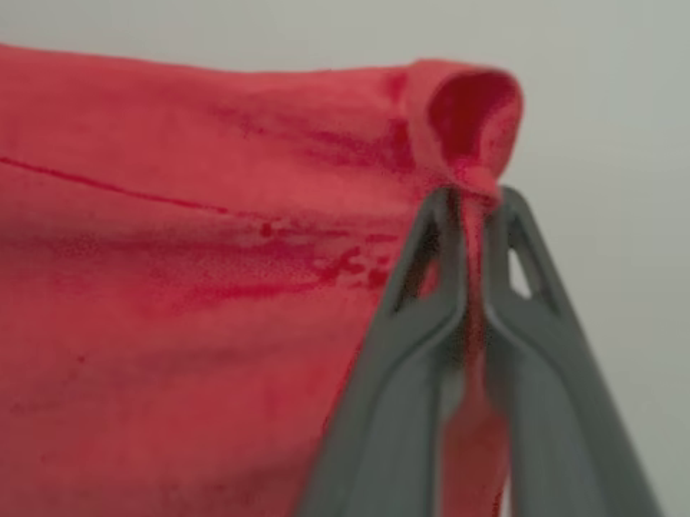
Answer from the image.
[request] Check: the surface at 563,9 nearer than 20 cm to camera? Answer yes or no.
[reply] no
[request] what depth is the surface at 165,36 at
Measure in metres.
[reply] about 0.342 m
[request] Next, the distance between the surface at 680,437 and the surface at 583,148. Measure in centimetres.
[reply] about 19.0 cm
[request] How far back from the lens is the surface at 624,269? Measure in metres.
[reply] about 0.356 m
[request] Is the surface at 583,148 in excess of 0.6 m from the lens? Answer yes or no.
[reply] no
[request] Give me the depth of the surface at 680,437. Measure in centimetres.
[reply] about 39.7 cm
